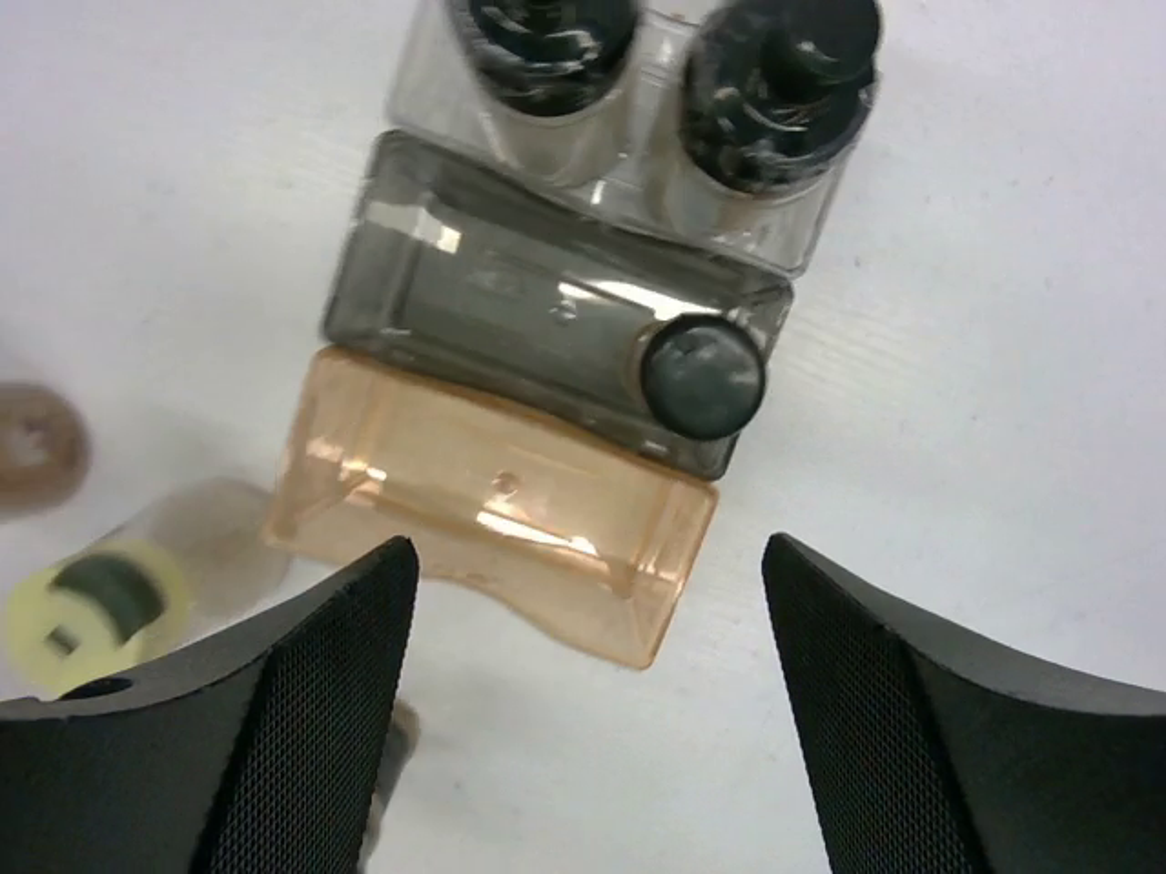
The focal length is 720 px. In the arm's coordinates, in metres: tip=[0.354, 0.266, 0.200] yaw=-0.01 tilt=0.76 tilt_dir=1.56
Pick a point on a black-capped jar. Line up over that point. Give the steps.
Black-capped jar: at (552, 62)
Going straight down, the gripper lands at: (593, 440)
Error right in the image ≈ -0.011 m
Error up in the image ≈ 0.120 m
Image right, in the arm's axes = (cos(yaw), sin(yaw)) = (cos(-0.01), sin(-0.01)) = (1.000, -0.010)
Image up, in the arm's axes = (-sin(yaw), cos(yaw)) = (0.010, 1.000)
Move = error right × image right + error up × image up = -0.011 × (1.000, -0.010) + 0.120 × (0.010, 1.000) = (-0.010, 0.120) m
Target = tip + move = (0.354, 0.266) + (-0.010, 0.120) = (0.344, 0.386) m
Distance to move = √((-0.010)² + 0.120²) = 0.120 m
Lined up already (within 0.02 m)? 0.120 ≥ 0.02, so no
